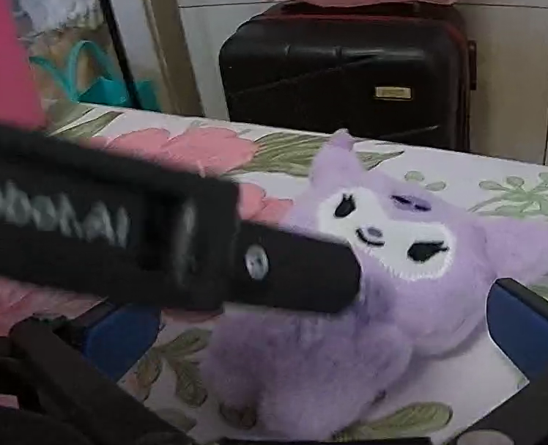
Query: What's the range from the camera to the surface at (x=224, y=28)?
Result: 39.0 inches.
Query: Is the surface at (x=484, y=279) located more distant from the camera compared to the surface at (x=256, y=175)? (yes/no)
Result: No.
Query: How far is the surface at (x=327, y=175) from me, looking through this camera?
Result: 7.9 inches.
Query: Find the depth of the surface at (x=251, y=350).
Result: 6.0 inches.
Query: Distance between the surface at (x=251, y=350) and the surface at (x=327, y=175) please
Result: 3.0 inches.
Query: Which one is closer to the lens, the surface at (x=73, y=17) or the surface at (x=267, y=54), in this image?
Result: The surface at (x=267, y=54).
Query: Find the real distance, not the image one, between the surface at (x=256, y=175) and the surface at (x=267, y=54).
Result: 20.5 inches.
